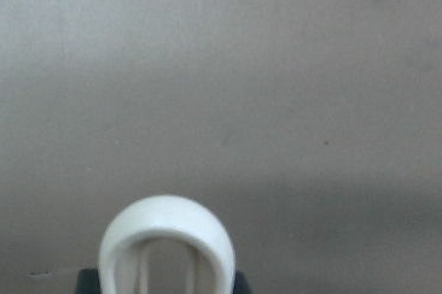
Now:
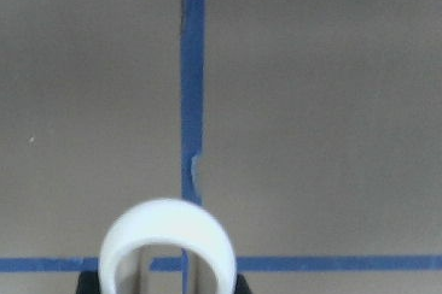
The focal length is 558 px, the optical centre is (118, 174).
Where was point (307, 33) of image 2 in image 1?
out of view
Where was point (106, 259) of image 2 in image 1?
moved
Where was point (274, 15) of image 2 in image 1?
out of view
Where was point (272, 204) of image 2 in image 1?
out of view
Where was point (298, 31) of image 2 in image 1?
out of view
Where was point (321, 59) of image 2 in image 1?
out of view
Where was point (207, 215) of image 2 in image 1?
moved
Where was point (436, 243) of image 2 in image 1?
out of view
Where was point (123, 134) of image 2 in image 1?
out of view
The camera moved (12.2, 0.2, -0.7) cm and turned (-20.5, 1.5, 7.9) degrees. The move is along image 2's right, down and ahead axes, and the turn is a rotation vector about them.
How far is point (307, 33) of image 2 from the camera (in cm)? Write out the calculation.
Same point in image 1: out of view, so can't triangulate
Depth ≈ 23.6 cm
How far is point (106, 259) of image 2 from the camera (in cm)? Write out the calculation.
Same point in image 1: it moved, so can't triangulate
Depth ≈ 13.5 cm
